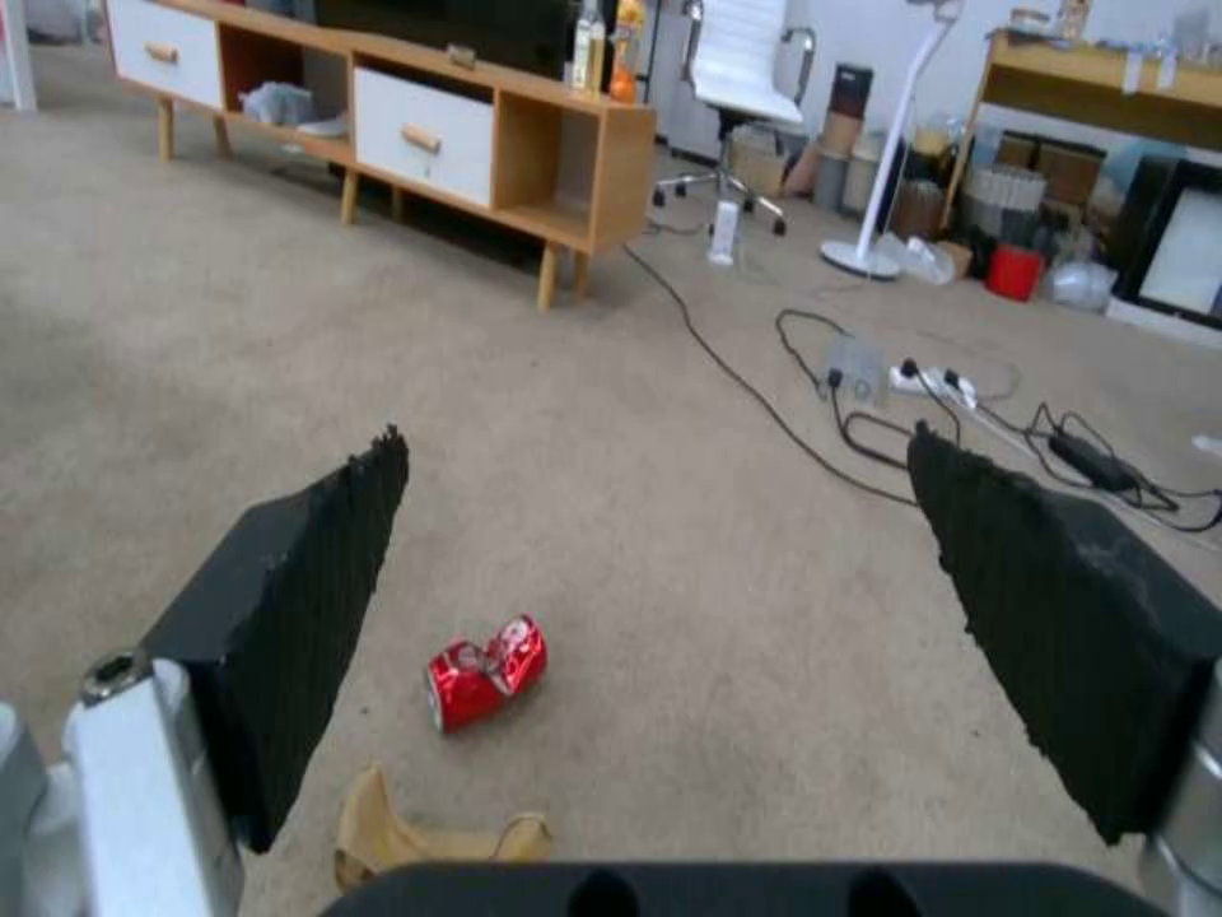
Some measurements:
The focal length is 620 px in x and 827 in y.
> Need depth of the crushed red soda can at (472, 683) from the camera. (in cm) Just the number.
61.2
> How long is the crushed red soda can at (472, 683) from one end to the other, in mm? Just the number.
125
